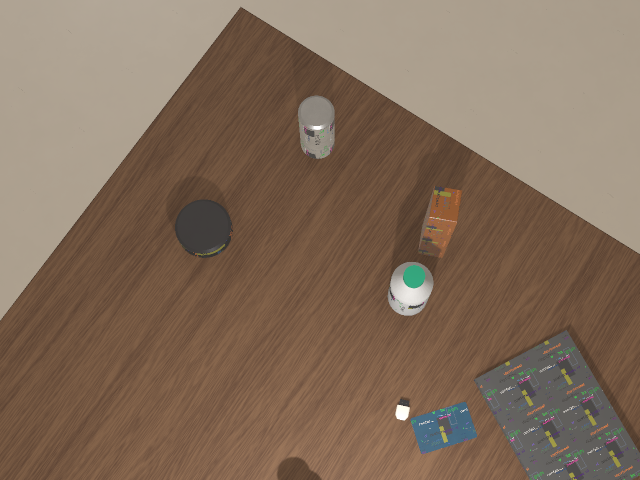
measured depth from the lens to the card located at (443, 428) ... 1.50 metres
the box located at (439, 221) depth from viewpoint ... 1.38 metres
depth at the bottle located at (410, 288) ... 1.43 metres
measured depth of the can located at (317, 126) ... 1.48 metres
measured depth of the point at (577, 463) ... 1.47 metres
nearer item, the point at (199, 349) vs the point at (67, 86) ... The point at (199, 349)
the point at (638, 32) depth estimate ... 2.36 metres
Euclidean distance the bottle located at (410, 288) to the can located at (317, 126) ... 0.27 metres
